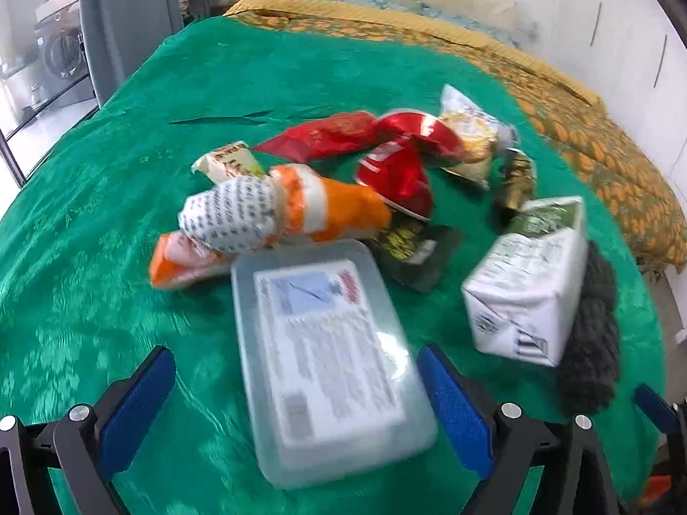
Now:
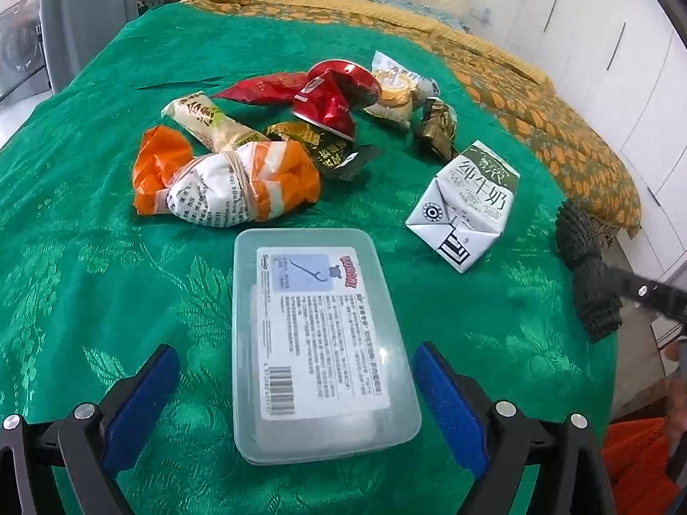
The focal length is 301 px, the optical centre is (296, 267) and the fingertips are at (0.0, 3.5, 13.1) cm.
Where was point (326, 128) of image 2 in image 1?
[400, 208]
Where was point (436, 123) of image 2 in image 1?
[520, 187]
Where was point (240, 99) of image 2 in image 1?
[290, 155]
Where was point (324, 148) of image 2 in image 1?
[395, 232]
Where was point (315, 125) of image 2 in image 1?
[387, 204]
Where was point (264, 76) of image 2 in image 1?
[319, 118]
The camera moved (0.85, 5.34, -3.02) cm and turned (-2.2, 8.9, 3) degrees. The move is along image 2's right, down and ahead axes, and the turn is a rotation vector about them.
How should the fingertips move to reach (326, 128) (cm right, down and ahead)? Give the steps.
In image 1: (400, 208)
Lens distortion: too large to triangulate
Estimated depth ≈ 18.6 cm
Right of the camera ≈ 2.0 cm
Down from the camera ≈ -9.4 cm
Offset = (right, down, depth) - fingertips = (2.0, -9.4, 18.6) - (0.0, 3.5, 13.1) = (2.0, -12.9, 5.5) cm
If I closed now, would that point be between the fingertips? no
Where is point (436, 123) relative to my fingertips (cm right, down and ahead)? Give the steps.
In image 1: (520, 187)
Lens distortion: too large to triangulate
Estimated depth ≈ 23.3 cm
Right of the camera ≈ 13.0 cm
Down from the camera ≈ -13.3 cm
Offset = (right, down, depth) - fingertips = (13.0, -13.3, 23.3) - (0.0, 3.5, 13.1) = (13.0, -16.8, 10.2) cm
If I closed now, would that point be between the fingertips? no
